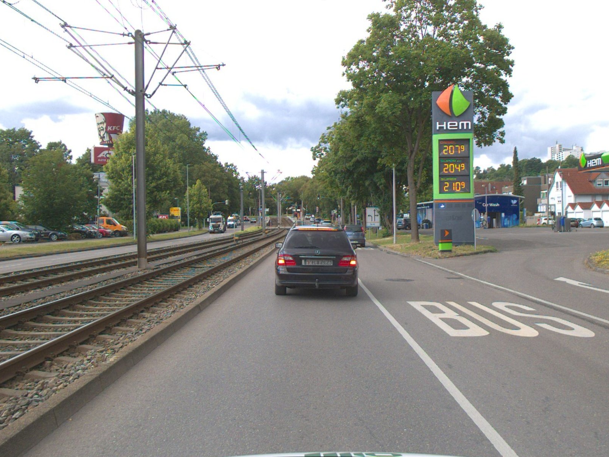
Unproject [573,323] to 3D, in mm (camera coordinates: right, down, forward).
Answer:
(4223, 1419, 9548)

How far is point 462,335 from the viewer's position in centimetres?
848

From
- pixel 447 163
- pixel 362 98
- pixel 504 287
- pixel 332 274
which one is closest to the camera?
pixel 332 274

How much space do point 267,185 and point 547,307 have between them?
62.2 metres

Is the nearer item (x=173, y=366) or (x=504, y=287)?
(x=173, y=366)

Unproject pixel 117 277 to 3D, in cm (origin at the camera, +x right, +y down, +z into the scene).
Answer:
(-496, 124, 1651)

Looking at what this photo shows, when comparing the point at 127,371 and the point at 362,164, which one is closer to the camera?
the point at 127,371

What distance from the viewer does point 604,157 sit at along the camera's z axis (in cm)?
4381

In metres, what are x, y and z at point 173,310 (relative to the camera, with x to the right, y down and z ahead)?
(-2.12, 1.27, 10.01)

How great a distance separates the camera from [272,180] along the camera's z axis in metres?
72.7

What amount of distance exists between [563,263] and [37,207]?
1903 inches

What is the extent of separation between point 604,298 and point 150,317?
8.93m

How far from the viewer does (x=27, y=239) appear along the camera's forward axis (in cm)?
4810

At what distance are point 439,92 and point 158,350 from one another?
2653 cm

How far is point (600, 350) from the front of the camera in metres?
7.60

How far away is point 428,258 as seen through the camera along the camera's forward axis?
89.7 feet

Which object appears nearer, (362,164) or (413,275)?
(413,275)

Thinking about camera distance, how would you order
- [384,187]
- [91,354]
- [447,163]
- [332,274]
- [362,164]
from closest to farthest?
[91,354]
[332,274]
[447,163]
[362,164]
[384,187]

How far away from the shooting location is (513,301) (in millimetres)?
12324

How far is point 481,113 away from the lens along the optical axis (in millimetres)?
37057

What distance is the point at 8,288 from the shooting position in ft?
50.6

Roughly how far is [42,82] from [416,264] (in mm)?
14529

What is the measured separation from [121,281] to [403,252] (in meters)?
18.0
